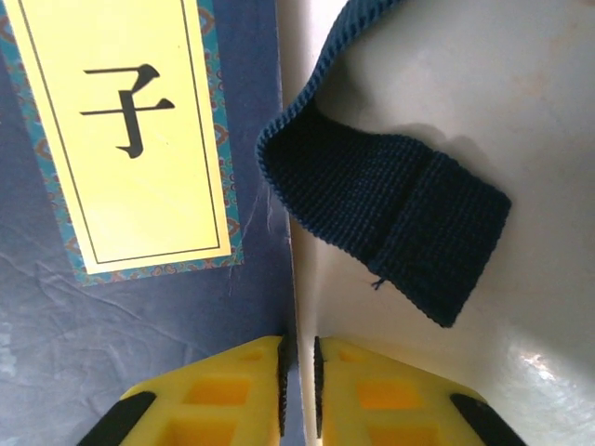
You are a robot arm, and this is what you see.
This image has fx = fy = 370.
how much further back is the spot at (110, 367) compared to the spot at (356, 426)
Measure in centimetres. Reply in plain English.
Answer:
Estimated 3.6 centimeters.
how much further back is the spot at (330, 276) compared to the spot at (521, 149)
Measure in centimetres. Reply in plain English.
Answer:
Estimated 2.3 centimeters.
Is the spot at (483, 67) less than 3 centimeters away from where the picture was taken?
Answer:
no
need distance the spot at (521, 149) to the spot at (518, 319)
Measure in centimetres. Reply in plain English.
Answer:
I'd say 3.1 centimeters.
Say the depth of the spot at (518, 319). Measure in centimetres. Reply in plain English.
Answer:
About 6.6 centimeters from the camera.
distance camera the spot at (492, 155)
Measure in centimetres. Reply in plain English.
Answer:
About 6.0 centimeters.
